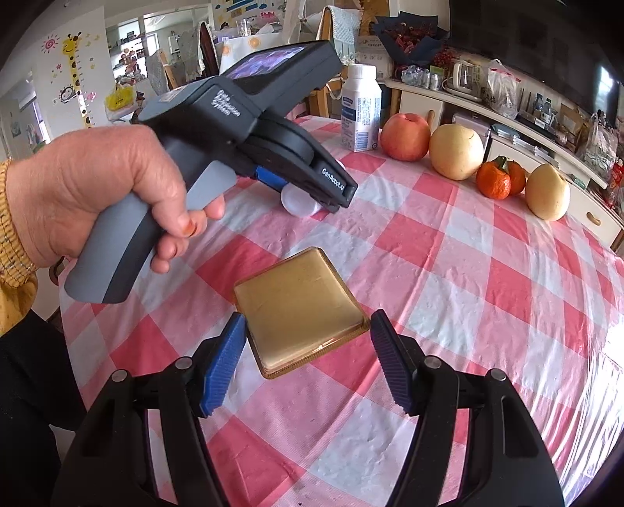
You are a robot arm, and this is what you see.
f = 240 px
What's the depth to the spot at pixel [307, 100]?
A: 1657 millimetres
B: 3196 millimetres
A: 1657 millimetres
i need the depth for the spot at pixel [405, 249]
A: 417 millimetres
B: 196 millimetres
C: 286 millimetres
B: 196 millimetres
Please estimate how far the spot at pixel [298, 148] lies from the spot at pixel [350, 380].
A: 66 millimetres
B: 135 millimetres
B: 135 millimetres
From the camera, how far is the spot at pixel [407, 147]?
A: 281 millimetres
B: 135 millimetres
A: 281 millimetres
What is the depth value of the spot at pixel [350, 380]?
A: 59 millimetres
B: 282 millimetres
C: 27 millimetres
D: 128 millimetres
D: 128 millimetres
